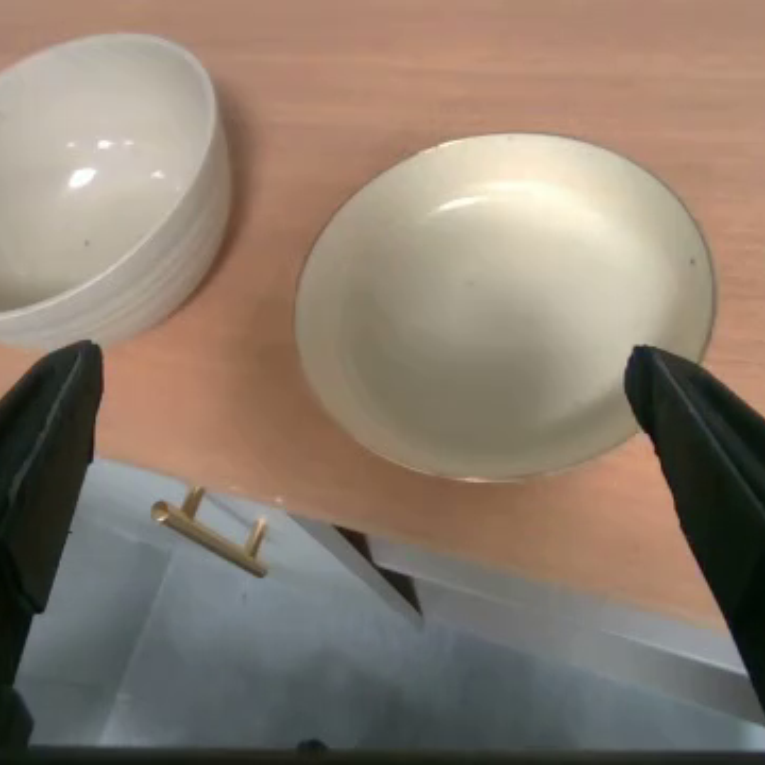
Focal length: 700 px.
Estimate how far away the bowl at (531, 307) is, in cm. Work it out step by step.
True size ≈ 16.8 cm
Endpoints: (296, 307), (715, 307)
Size in the image = 715 - 296 = 419 px
Depth = focal length · true size / size in the image = 700 · 16.8 / 419 = 28.1 cm
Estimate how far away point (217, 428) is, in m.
0.32
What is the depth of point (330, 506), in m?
0.29
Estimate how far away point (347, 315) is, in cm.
32.5
